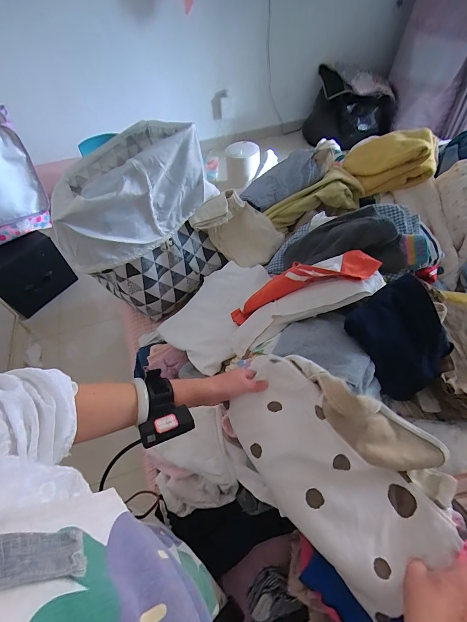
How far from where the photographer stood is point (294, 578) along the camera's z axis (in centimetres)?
53.4

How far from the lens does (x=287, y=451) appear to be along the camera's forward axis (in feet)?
1.53

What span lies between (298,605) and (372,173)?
109.2 cm

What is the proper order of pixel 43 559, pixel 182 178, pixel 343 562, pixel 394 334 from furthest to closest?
pixel 182 178 → pixel 394 334 → pixel 343 562 → pixel 43 559

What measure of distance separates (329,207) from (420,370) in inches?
21.80

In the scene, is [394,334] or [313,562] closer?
[313,562]

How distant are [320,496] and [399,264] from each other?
1.675ft

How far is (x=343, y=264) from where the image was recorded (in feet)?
2.10

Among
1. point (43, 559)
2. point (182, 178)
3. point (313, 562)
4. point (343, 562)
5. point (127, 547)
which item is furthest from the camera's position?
point (182, 178)

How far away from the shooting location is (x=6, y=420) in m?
0.28

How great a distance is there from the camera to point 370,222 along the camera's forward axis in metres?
0.68

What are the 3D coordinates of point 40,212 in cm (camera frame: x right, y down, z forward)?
(-94.5, -48.5, 150.7)

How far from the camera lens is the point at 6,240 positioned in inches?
59.95

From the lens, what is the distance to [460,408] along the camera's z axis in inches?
22.45

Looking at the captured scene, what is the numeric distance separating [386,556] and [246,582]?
282 millimetres

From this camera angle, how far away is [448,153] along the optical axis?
1129 mm

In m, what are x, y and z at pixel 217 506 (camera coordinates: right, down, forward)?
(-0.029, 0.360, 0.567)

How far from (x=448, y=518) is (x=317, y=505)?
17.4 cm

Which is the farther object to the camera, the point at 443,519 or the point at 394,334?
the point at 394,334

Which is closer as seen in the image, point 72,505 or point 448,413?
point 72,505

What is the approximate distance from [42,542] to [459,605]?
40.9 centimetres

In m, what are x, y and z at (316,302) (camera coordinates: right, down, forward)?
(0.167, -0.018, 0.619)

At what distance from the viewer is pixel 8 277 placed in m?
1.56
